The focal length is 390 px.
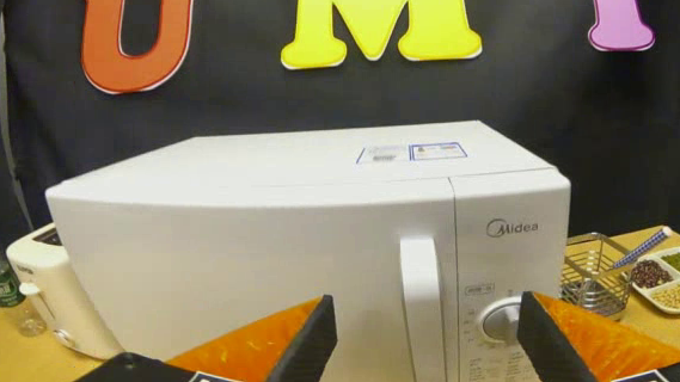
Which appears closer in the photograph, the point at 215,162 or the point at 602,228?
the point at 215,162

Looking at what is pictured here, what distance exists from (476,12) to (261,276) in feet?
1.932

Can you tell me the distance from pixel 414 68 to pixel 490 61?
0.441 ft

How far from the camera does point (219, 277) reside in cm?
24.2

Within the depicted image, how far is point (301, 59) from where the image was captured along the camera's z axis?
60.4 centimetres

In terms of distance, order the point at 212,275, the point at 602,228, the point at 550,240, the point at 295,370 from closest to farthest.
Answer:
1. the point at 295,370
2. the point at 550,240
3. the point at 212,275
4. the point at 602,228

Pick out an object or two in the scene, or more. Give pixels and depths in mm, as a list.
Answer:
- microwave (307, 248): 223 mm

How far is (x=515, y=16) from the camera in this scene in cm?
54.7

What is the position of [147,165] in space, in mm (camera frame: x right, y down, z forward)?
(-194, -21, 348)

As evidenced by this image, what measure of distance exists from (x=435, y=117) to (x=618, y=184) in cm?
40.2

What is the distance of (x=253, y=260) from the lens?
0.232 metres

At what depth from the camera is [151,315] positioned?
0.271 m

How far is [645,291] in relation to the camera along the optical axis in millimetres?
337

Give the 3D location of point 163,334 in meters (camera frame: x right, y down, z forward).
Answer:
(-0.155, 0.140, 0.278)

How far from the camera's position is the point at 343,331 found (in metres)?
0.245

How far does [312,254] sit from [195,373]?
0.138m

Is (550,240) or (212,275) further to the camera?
(212,275)

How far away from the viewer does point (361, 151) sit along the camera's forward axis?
0.331m
